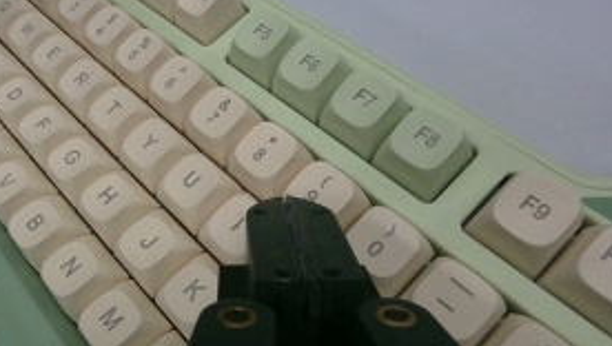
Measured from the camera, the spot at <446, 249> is 12cm away.
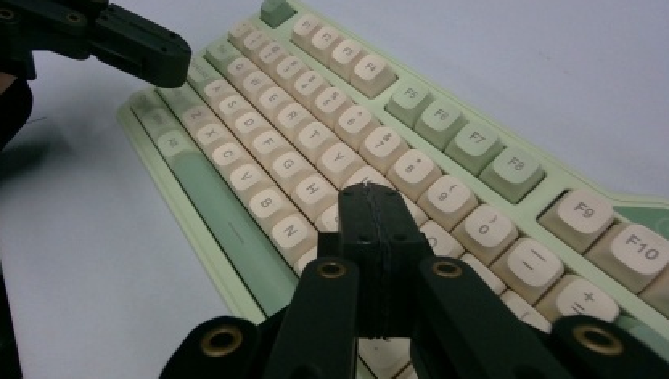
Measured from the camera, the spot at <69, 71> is 28cm away.
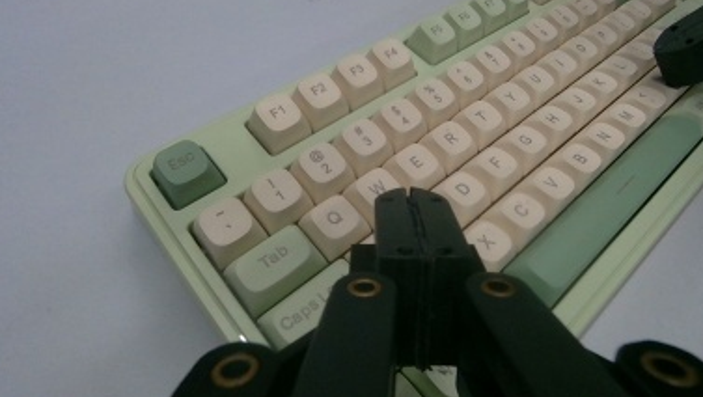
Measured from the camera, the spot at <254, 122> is 15cm away.
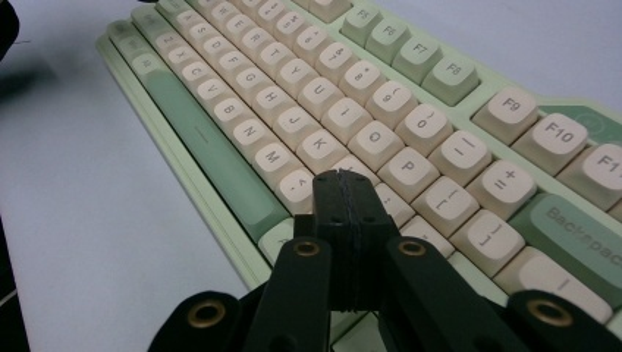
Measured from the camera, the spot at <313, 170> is 14cm away.
